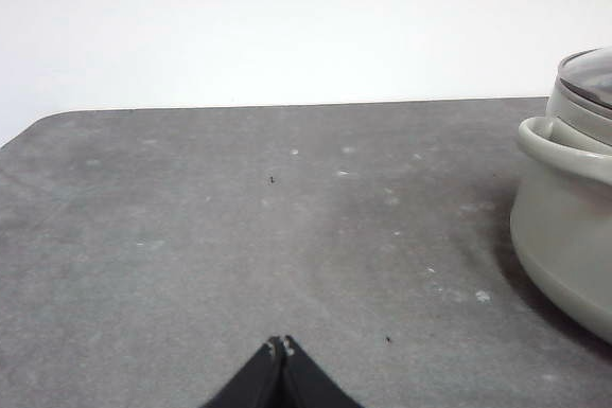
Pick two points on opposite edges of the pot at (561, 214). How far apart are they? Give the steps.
True size: about 16.4 cm
Edge pixels: (561, 63), (561, 308)
Apparent size = 308 - 63 = 245 px
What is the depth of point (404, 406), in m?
0.270
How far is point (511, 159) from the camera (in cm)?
56.1
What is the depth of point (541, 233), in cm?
31.2
